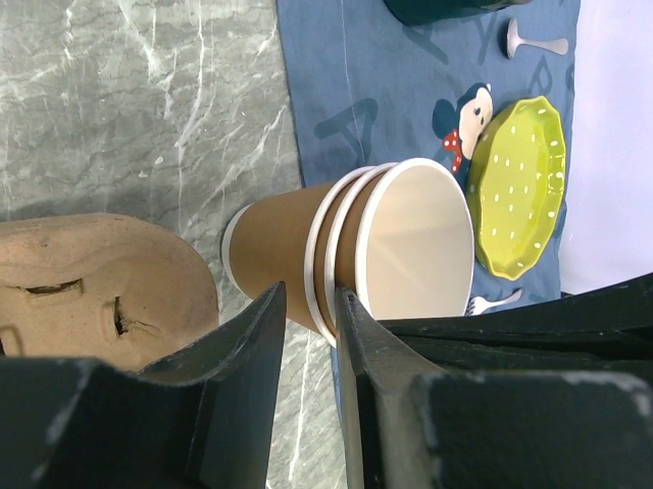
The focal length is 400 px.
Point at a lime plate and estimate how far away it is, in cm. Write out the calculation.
Position in the image: (515, 182)
Endpoints: (498, 275), (533, 99)
Size in the image = √((533 − 498)² + (275 − 99)²) = 179 px
Physical size ≈ 18.4 cm
Distance from the camera = focal length × physical size ÷ size in the image = 400 × 18.4 ÷ 179 = 41.1 cm
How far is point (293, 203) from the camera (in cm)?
18.5
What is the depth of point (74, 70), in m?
0.18
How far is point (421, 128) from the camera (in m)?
0.32
